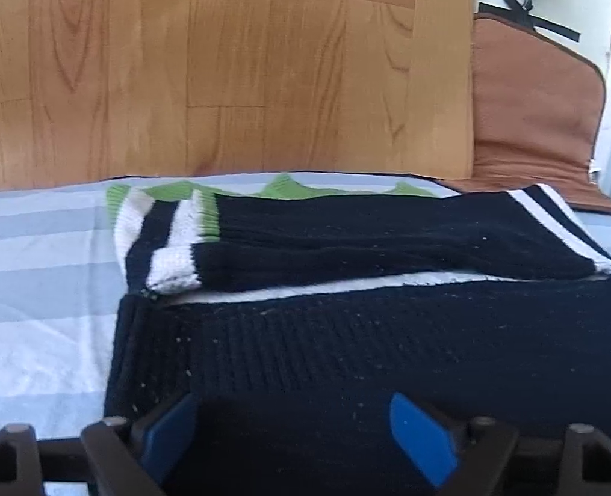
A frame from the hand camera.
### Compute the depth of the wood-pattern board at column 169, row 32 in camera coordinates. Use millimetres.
Approximately 438 mm.

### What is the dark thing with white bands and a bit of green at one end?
It looks like a folded knitted garment, such as a sweater.

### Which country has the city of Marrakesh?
Morocco

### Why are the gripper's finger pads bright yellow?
They're blue, not yellow.

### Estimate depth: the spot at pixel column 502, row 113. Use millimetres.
Approximately 595 mm.

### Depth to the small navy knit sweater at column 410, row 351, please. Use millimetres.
I'd estimate 200 mm.

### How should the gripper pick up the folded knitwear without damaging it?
Pinch a thick fold gently and lift slowly so the knit doesn't snag or stretch.

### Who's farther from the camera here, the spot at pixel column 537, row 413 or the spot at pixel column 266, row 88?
The spot at pixel column 266, row 88 is more distant.

